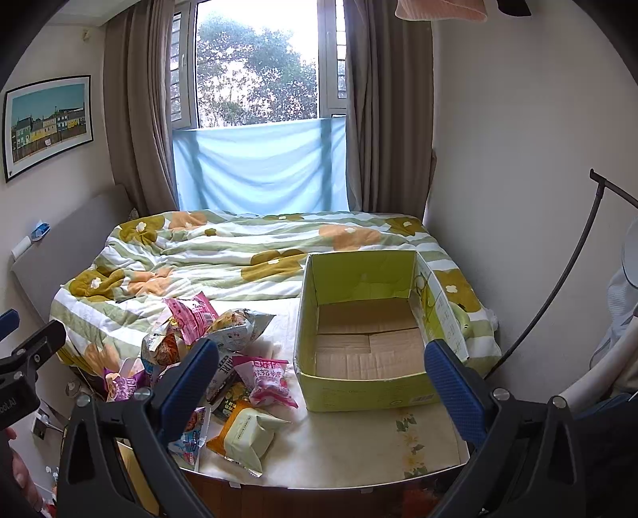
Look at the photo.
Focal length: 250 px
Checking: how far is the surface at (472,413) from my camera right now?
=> Roughly 0.06 m
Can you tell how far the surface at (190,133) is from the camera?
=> Roughly 1.31 m
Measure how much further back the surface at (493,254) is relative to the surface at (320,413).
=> Roughly 0.51 m
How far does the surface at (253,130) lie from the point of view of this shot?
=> Roughly 1.37 m
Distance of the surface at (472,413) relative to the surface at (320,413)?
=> Roughly 0.35 m
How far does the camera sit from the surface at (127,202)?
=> Roughly 1.28 m
